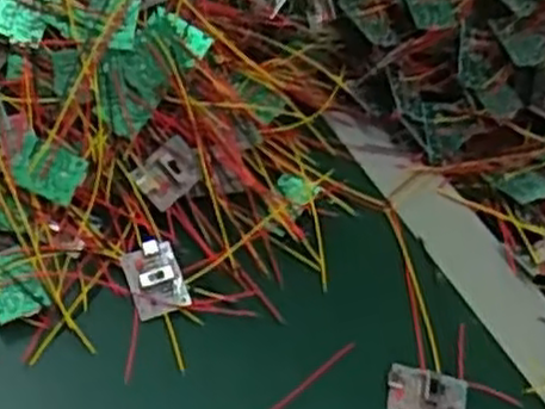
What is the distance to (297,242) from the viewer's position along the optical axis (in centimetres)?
45.1

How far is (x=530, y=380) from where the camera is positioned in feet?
1.38

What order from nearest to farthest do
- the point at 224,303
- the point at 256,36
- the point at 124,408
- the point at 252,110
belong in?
the point at 124,408
the point at 224,303
the point at 252,110
the point at 256,36

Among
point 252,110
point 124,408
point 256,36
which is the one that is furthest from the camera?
point 256,36

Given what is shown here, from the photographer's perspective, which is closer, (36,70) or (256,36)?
(36,70)

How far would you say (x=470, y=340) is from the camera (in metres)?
0.44

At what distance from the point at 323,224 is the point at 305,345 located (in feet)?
0.22

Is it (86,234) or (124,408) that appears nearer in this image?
(124,408)

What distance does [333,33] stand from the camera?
523mm

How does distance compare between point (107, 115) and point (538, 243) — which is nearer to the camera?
point (107, 115)

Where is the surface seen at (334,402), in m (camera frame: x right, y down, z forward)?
(0.029, 0.093, 0.403)

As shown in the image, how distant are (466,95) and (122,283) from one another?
0.25m

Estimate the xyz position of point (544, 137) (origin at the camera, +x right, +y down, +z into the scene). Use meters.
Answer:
(0.162, -0.039, 0.554)

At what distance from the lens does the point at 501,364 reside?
1.411 feet

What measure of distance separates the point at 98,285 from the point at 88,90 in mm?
97

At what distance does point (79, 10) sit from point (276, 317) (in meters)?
0.18

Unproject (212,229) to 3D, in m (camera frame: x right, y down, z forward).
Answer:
(-0.031, 0.013, 0.448)

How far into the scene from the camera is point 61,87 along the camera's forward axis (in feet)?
1.41

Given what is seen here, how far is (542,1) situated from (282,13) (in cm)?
15.8

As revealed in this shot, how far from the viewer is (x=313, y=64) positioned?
0.52 meters

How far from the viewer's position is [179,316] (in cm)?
41.5

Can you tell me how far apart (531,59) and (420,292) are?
186mm

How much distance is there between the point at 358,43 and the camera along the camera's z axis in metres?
0.53
